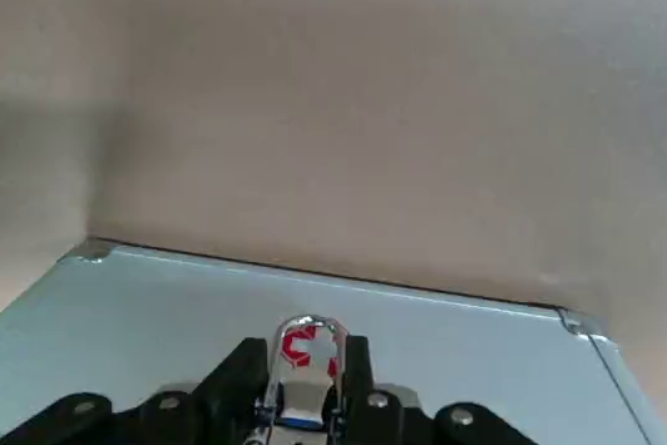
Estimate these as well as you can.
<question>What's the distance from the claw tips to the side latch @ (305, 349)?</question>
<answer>Estimated at 1.2cm.</answer>
